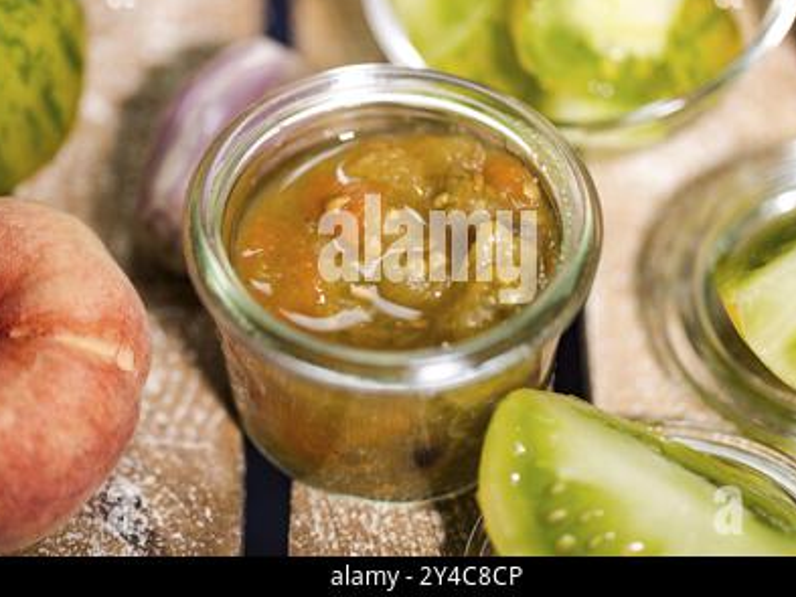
distance camera to the sliced green tomato near <624, 492>: 43.2 centimeters
the glass jar of chutney depth value: 43.4 centimeters
the glass jar rim near <375, 94> depth (from camera): 48.1 centimeters
pixel <27, 338> depth (from camera): 43.6 centimeters
depth of pixel <195, 3>: 56.2 centimeters
distance between the glass jar rim near <375, 94> and pixel <27, 338>: 9.2 centimeters
